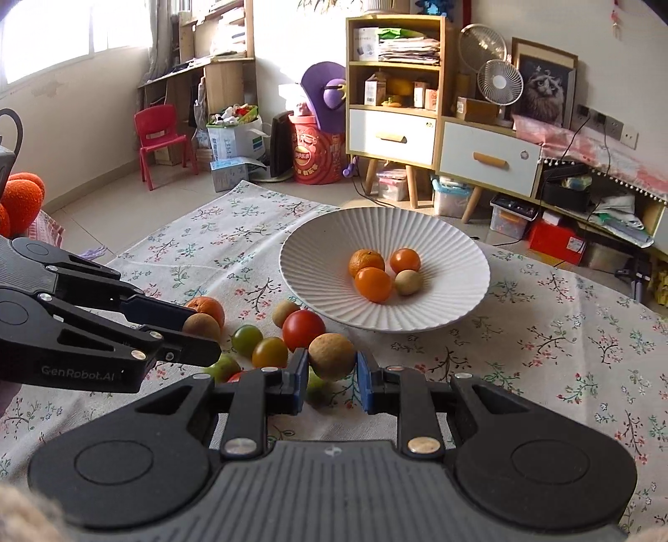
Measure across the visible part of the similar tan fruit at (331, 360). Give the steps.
True size ≈ 2.3 cm
Opposite edges: (331, 333), (331, 381)
Size in the image = 381 − 333 = 48 px
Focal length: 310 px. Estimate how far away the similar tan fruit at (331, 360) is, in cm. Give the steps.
Depth = focal length × true size / size in the image = 310 × 2.3 / 48 = 14.9 cm
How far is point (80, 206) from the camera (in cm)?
150.6
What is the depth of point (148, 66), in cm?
165.5
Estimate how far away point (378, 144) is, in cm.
112.1
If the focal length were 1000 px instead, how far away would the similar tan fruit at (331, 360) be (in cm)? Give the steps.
Depth = focal length × true size / size in the image = 1000 × 2.3 / 48 = 47.9 cm
